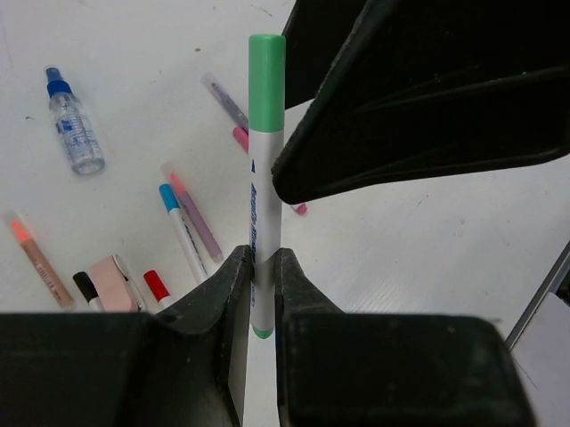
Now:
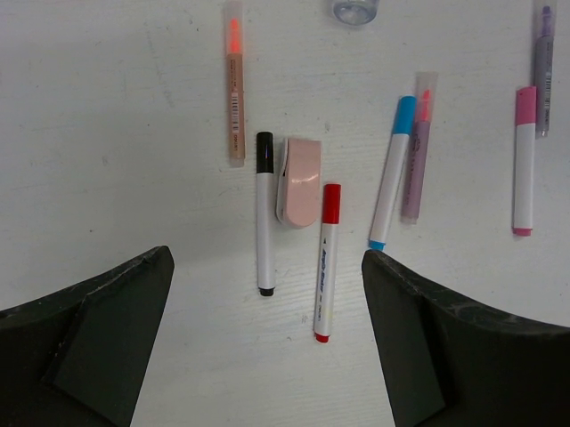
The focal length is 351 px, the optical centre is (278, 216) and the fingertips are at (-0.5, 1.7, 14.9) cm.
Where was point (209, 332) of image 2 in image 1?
out of view
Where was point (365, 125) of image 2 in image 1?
[147, 221]
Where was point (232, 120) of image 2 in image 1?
[47, 282]
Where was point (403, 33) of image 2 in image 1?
[135, 153]
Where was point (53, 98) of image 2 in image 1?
out of view
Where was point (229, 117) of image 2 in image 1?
[45, 282]
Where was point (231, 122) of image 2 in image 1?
[47, 284]
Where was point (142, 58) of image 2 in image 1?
out of view
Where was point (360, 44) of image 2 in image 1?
[110, 178]
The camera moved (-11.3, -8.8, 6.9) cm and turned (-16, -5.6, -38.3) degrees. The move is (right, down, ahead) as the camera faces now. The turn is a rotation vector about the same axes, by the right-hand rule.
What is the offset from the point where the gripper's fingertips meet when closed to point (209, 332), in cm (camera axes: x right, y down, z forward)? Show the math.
Same point in image 1: out of view, so can't triangulate
Depth by eye: about 26.8 cm
Right of the camera = (x - centre x) * depth / focal length = (209 - 278) * 26.8 / 351 = -5.3 cm
Down from the camera = (y - centre y) * depth / focal length = (332 - 216) * 26.8 / 351 = 8.9 cm
Offset = (right, down, depth) - fingertips = (-5.3, 8.9, 26.8) - (-0.5, 1.7, 14.9) = (-4.8, 7.2, 11.9) cm
If I closed now, would that point be between the fingertips? no
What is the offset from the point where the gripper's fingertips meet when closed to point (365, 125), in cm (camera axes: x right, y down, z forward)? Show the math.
Same point in image 1: (147, 221)
Lens distortion: small
Without the rotation = (147, 221) rotated by (16, 5.6, 38.3) degrees = (234, 53)
Shift in x = 234 - 365 = -131 px
Pixels from centre = 234 - 278 = -44 px
Depth = (focal length * move right - pixels from centre * move ahead) / shift = (351 * (-11.3) - (-44) * 6.9) / (-131) = (-3966.3 - (-303.6)) / (-131) = -3662.7 / (-131) = 28.0 cm
Right of the camera = (x - centre x) * depth / focal length = (365 - 278) * 28.0 / 351 = 6.9 cm
Down from the camera = (y - centre y) * depth / focal length = (125 - 216) * 28.0 / 351 = -7.3 cm
Offset = (right, down, depth) - fingertips = (6.9, -7.3, 28.0) - (-0.5, 1.7, 14.9) = (7.4, -9.0, 13.1) cm
If I closed now, would that point be between the fingertips? no
